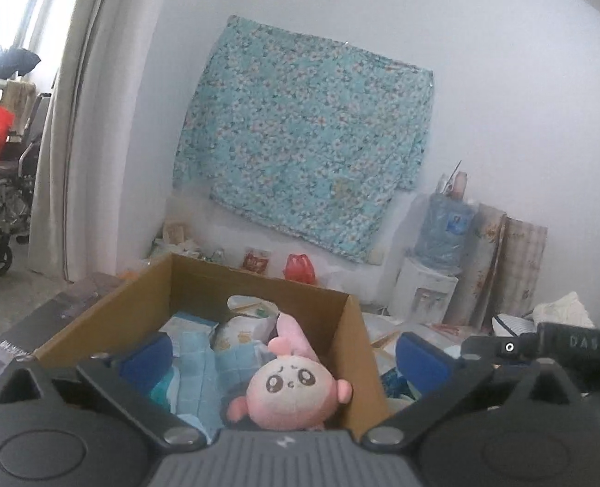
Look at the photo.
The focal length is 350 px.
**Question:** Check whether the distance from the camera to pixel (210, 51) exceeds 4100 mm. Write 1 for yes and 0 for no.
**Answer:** 0

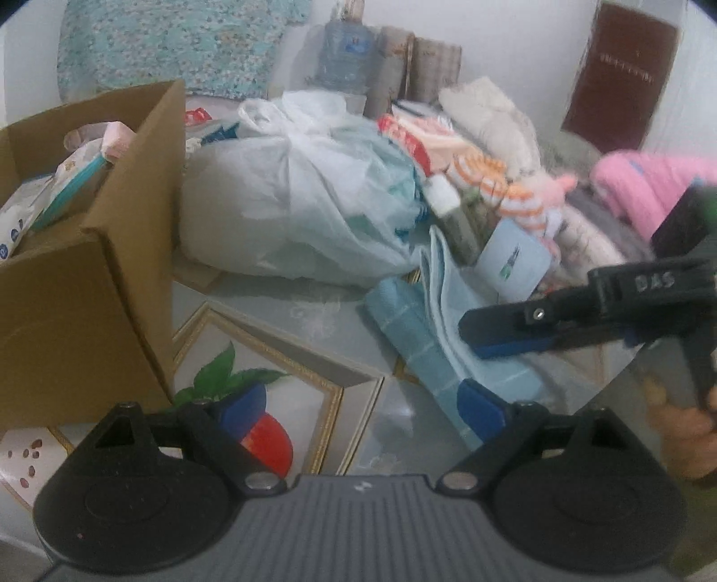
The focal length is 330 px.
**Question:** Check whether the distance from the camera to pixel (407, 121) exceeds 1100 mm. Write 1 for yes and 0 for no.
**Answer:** 0

